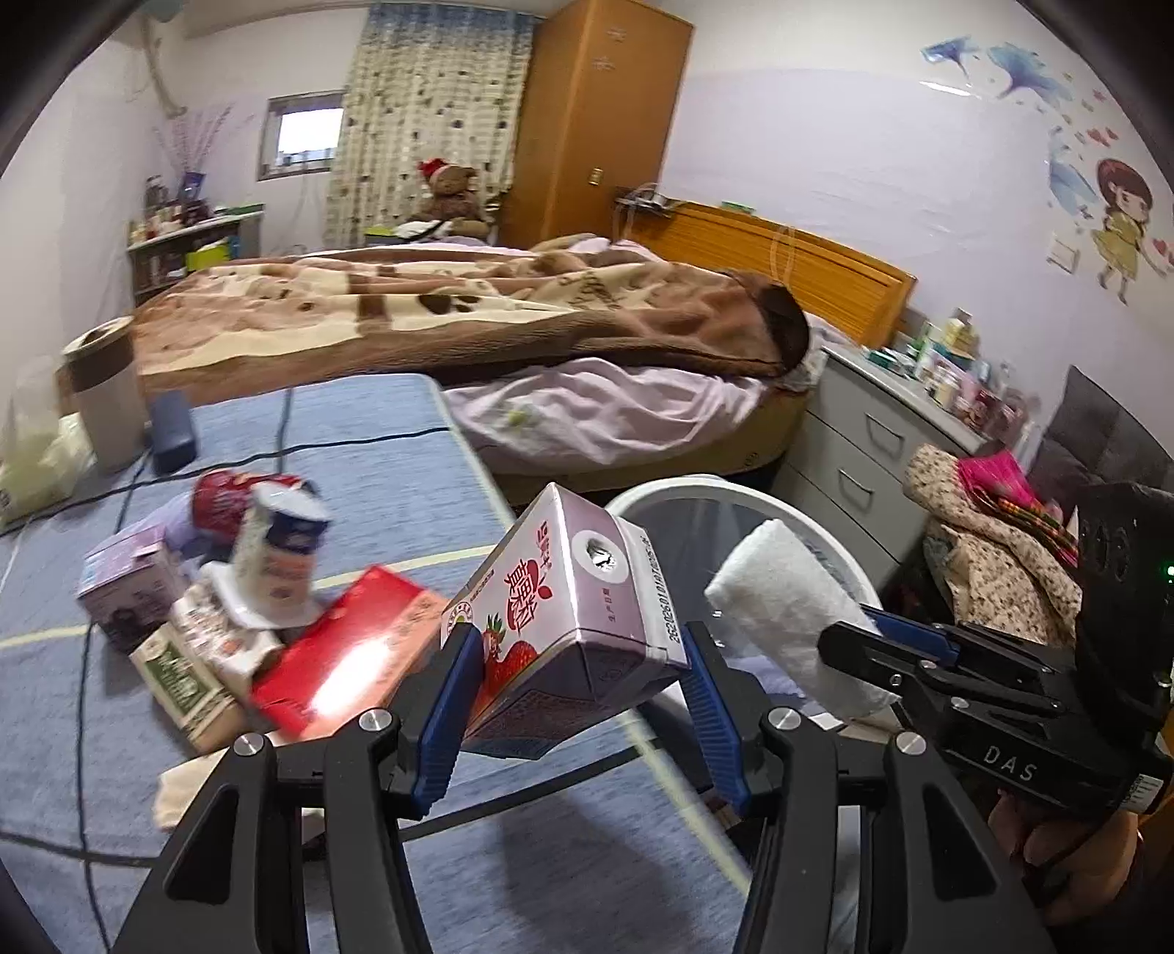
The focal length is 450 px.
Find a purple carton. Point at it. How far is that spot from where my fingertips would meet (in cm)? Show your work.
Where the fingertips would meet: at (581, 632), depth ~ 13.1 cm
Purple carton: at (569, 604), depth ~ 9.3 cm
Ahead = object depth - fingertip depth = 9.3 - 13.1 = -3.8 cm
Right of the fingertips ~ -0.2 cm
Down from the fingertips ~ -1.6 cm
Straight-line distance = sqrt(ahead**2 + right**2 + down**2) = sqrt((-3.8)**2 + (-0.2)**2 + (-1.6)**2) = 4.1 cm
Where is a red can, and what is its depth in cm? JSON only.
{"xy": [221, 494], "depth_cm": 21.6}
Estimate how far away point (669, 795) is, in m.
0.18
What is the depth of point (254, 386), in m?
0.49
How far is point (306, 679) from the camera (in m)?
0.17
